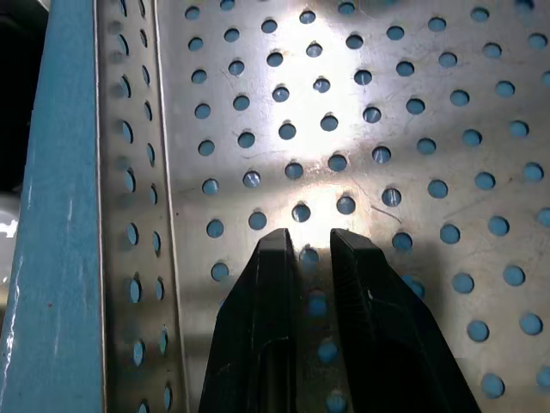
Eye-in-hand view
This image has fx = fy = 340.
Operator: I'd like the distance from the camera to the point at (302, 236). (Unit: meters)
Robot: Looks like 0.115 meters.
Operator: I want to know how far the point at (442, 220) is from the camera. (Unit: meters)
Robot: I'd say 0.111 meters.
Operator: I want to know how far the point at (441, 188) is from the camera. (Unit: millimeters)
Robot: It's 114 millimeters away.
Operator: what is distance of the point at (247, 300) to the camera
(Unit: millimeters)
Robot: The camera is 70 millimeters from the point at (247, 300).
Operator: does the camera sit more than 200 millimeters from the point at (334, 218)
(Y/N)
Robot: N
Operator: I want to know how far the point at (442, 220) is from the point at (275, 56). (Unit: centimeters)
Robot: They're about 8.6 centimeters apart.
